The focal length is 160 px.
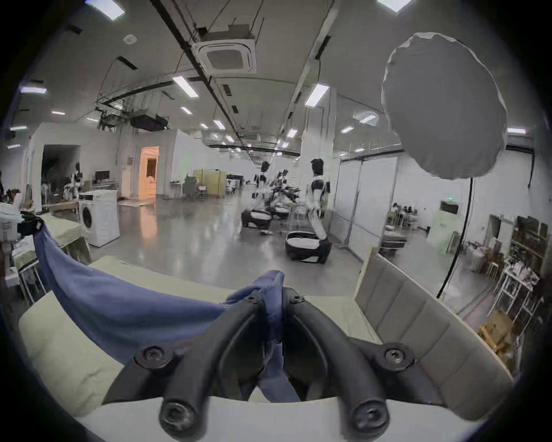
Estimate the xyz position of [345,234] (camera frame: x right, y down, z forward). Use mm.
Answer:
(1468, 291, 3266)

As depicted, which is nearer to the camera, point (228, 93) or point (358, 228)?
point (358, 228)

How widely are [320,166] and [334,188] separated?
6.429 feet

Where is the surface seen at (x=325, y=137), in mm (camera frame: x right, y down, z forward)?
(1767, -3038, 5233)

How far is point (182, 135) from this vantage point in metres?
5.686

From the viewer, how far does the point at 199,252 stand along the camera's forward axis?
2327 mm

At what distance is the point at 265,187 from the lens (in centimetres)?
361.5

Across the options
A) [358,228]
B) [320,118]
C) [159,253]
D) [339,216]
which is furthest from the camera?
[320,118]

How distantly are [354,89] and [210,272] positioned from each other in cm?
693.1

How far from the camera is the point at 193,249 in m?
2.380

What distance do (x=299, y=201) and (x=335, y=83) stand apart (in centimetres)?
528.1

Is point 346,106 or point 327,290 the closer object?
point 327,290

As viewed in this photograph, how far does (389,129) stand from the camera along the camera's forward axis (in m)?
5.895

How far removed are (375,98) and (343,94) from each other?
1.262 meters

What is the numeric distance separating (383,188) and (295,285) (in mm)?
1935

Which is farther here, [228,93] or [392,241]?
[228,93]

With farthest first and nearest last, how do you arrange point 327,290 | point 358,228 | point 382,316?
point 358,228
point 327,290
point 382,316

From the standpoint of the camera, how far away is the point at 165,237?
2580 mm

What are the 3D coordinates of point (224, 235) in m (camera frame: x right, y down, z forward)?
(-1.028, 0.286, 3.168)

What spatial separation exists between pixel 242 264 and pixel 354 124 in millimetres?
7799

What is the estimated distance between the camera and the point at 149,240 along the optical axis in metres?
2.315

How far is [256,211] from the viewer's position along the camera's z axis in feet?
12.560

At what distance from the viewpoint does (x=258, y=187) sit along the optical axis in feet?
11.869
